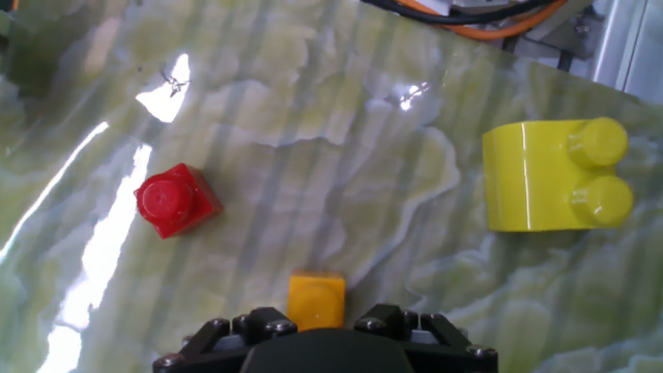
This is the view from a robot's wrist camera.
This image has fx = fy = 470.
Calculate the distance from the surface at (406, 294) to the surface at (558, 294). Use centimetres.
9.8 centimetres or so.
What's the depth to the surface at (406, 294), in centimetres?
The depth is 29.6 centimetres.
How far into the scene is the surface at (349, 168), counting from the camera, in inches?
Close to 11.8 inches.
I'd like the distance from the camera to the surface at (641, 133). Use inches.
Close to 12.3 inches.
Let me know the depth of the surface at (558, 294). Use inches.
Its depth is about 11.8 inches.
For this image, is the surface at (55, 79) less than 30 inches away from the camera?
yes
